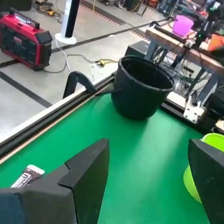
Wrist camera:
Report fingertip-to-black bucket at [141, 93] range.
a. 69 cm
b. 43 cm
b
